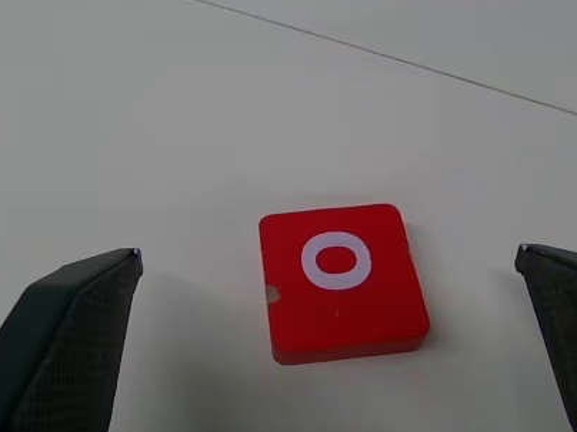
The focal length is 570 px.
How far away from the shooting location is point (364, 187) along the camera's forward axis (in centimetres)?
13.6

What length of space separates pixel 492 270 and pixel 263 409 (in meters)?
0.06

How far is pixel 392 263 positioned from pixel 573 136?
0.07 meters

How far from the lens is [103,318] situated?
0.08 meters

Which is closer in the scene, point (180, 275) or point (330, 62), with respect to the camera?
point (180, 275)

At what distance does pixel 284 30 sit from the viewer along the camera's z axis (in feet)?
0.56

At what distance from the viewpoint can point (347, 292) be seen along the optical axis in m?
0.11

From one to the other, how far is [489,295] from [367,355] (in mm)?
30

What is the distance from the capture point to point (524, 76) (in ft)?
0.53

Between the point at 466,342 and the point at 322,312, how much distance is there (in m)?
0.03

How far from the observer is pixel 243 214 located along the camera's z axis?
0.13 metres

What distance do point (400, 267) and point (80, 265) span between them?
0.199ft

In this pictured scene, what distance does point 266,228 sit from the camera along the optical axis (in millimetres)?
117

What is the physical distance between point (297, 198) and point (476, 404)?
0.06 m

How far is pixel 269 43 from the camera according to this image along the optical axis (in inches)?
6.64

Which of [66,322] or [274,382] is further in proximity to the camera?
[274,382]

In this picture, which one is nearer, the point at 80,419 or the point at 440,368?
the point at 80,419

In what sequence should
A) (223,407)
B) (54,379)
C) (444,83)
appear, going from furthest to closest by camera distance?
1. (444,83)
2. (223,407)
3. (54,379)

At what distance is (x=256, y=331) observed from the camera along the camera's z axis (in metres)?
0.12

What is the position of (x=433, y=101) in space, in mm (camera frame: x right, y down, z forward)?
(40, -31, 154)

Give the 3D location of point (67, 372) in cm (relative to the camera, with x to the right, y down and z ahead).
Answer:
(-2.6, 1.9, 6.6)

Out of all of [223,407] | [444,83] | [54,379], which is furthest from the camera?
[444,83]

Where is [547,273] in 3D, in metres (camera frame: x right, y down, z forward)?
(0.043, 0.009, 0.093)
